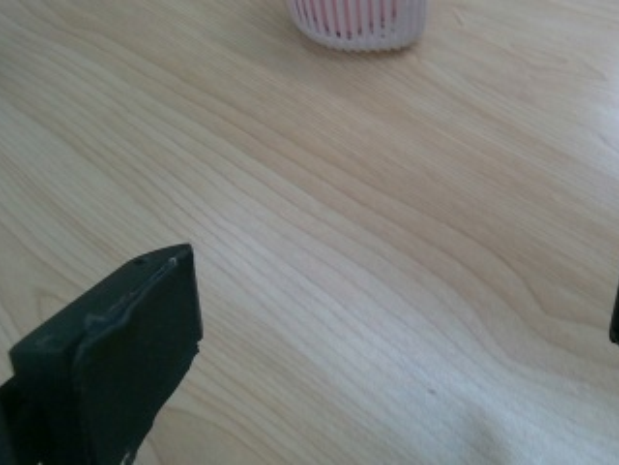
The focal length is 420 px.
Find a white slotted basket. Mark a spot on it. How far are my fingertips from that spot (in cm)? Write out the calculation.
Where the fingertips would meet: pixel (399, 264), depth ~ 11.2 cm
White slotted basket: pixel (351, 24), depth ~ 24.6 cm
Ahead = object depth - fingertip depth = 24.6 - 11.2 = 13.4 cm
Right of the fingertips ~ -1.8 cm
Down from the fingertips ~ -13.1 cm
Total distance = sqrt(ahead**2 + right**2 + down**2) = sqrt(13.4**2 + (-1.8)**2 + (-13.1)**2) = 18.8 cm
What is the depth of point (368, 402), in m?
0.150
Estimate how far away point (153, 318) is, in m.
0.071
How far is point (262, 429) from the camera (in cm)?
14.6
